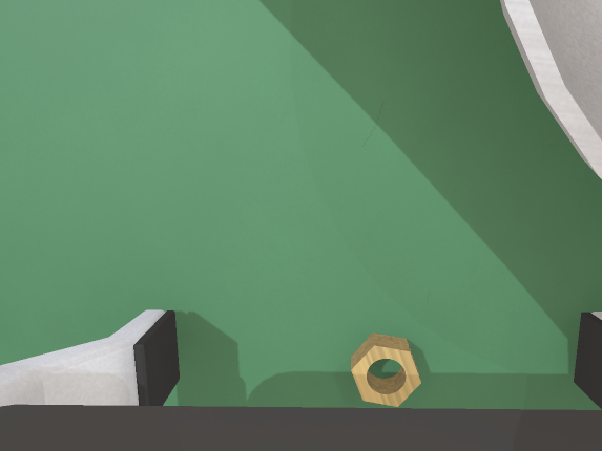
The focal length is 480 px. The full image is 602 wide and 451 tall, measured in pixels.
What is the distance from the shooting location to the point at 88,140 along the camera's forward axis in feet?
0.420

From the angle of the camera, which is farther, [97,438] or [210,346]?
[210,346]

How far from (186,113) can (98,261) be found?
0.048m

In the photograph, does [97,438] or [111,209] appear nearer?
[97,438]

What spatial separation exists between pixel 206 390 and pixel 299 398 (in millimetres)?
27

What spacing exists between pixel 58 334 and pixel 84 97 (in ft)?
0.221

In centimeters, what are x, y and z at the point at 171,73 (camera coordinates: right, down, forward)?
(-3.2, -3.8, 12.3)

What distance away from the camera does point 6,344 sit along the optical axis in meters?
0.142

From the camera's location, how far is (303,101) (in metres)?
0.121

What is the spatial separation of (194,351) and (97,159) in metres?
0.059

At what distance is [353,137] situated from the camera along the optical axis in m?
0.121

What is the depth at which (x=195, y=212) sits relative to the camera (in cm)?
12.9

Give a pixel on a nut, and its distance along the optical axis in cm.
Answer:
(391, 385), 12.7 cm

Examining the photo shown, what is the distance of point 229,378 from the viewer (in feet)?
0.448

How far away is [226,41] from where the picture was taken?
12.0 centimetres

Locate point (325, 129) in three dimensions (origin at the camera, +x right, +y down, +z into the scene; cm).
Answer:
(0.6, -2.4, 12.1)

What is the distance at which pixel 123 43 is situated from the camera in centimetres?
12.3
